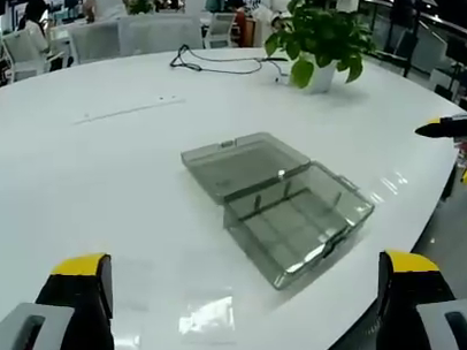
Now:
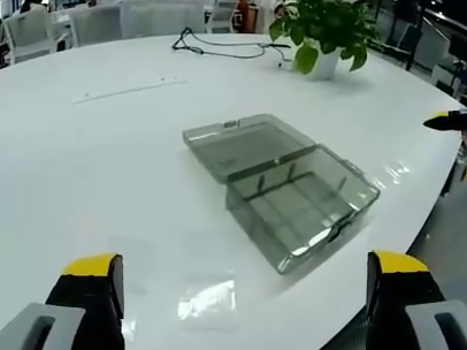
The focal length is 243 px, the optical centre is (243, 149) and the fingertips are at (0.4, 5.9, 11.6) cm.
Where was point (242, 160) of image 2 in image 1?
[238, 180]
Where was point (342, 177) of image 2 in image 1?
[337, 193]
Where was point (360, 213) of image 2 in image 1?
[355, 228]
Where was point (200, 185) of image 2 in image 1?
[198, 206]
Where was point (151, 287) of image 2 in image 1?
[152, 303]
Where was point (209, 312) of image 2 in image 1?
[209, 326]
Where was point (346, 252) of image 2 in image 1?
[341, 267]
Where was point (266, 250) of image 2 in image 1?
[262, 267]
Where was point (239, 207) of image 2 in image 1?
[236, 227]
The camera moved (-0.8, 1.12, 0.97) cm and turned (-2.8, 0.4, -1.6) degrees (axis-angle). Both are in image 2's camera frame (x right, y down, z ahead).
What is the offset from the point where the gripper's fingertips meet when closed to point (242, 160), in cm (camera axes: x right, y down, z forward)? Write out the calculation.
In image 1: (238, 180)
Lens distortion: small
Corrected for the turn = (238, 180) rotated by (2.8, -0.4, 1.6) degrees = (236, 168)
Disparity in y = 168 − 160 = 8 px, too small to triangulate
Depth by eye ≈ 31.3 cm
Right of the camera = (x − centre x) × depth / focal length = (242 − 243) × 31.3 / 243 = -0.1 cm
Down from the camera = (y − centre y) × depth / focal length = (160 − 149) × 31.3 / 243 = 1.4 cm
From the fingertips = (right, down, depth) − fingertips = (-0.1, 1.4, 31.3) − (0.4, 5.9, 11.6) = (-0.5, -4.5, 19.7) cm
Would the fingertips close on that exact spot? no
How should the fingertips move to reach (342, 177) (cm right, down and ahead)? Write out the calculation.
In image 1: (337, 193)
Lens distortion: small
Corrected for the turn = (337, 193) rotated by (2.8, -0.4, 1.6) degrees = (333, 183)
Disparity in x = 333 − 342 = -9 px, too small to triangulate
Depth by eye ≈ 31.2 cm
Right of the camera ≈ 13.6 cm
Down from the camera ≈ 3.8 cm
From the fingertips = (right, down, depth) − fingertips = (13.6, 3.8, 31.2) − (0.4, 5.9, 11.6) = (13.2, -2.1, 19.6) cm
Would the fingertips close on that exact spot? no
